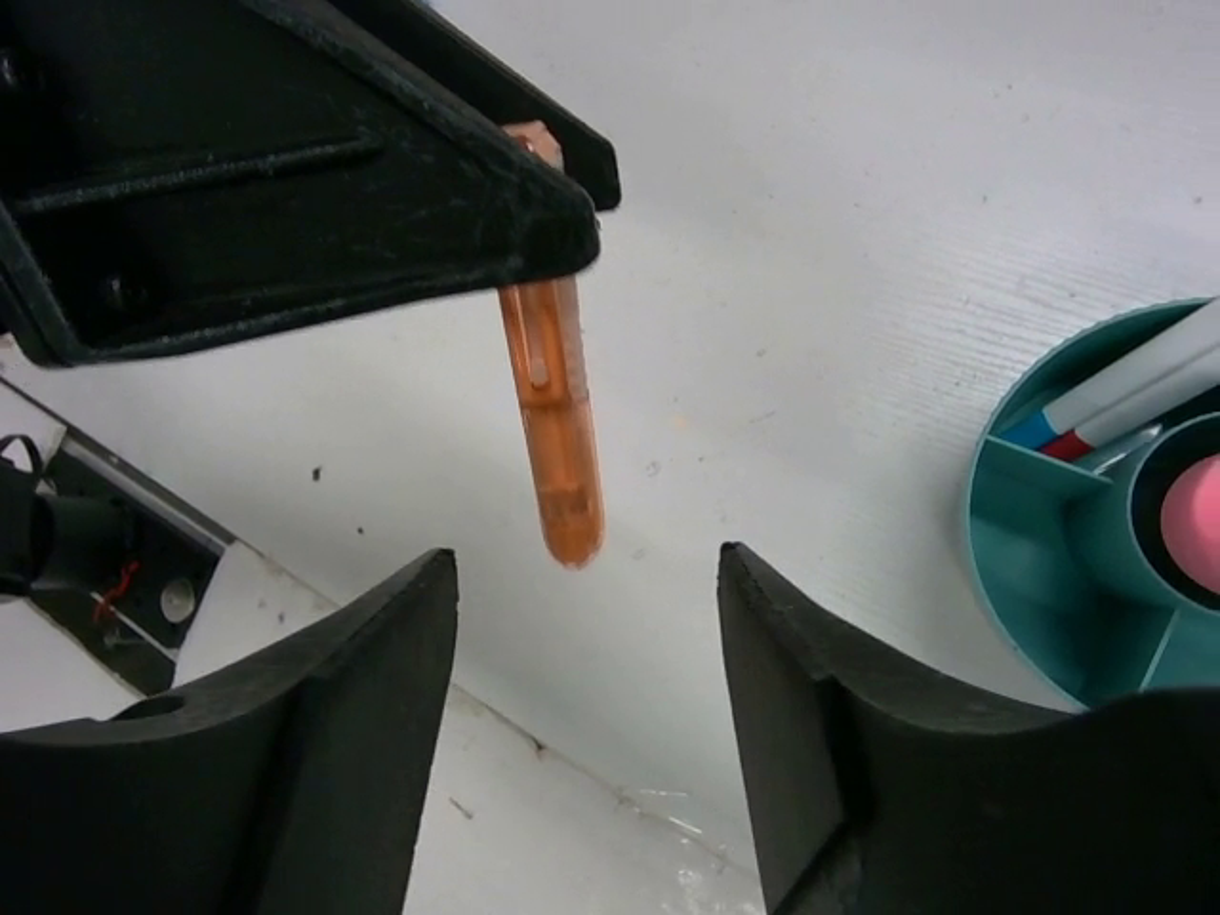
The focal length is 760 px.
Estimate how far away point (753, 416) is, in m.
0.392
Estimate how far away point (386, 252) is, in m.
0.119
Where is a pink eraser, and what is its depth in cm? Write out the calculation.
Pixel: (1192, 500)
Opposite edges: (1190, 467), (1190, 578)
Apparent size = 578 - 467 = 111 px
Physical size ≈ 3.1 cm
Distance from the camera = focal length · physical size / apparent size = 760 · 3.1 / 111 = 21.2 cm
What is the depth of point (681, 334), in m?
0.413
